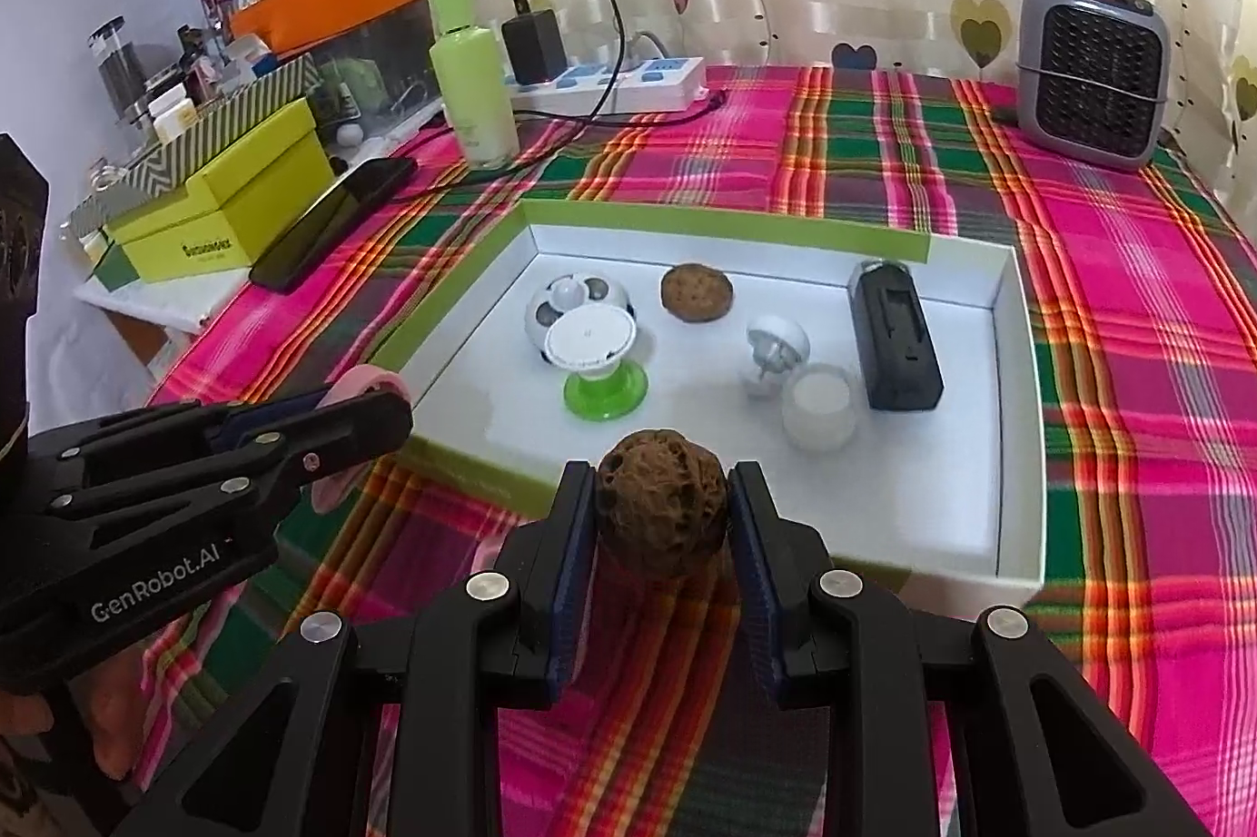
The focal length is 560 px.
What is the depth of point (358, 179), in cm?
41.2
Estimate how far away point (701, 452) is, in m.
0.115
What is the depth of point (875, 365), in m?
0.188
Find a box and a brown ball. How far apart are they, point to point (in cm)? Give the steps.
Box: pixel (233, 206), depth: about 35.9 cm
Brown ball: pixel (662, 489), depth: about 10.5 cm
Difference in the image plane: about 37.9 cm
Depth difference = 35.9 - 10.5 = 25.4 cm
Total distance = sqrt(difference in the image plane^2 + depth difference^2) = sqrt(37.9^2 + 25.4^2) = 45.6 cm
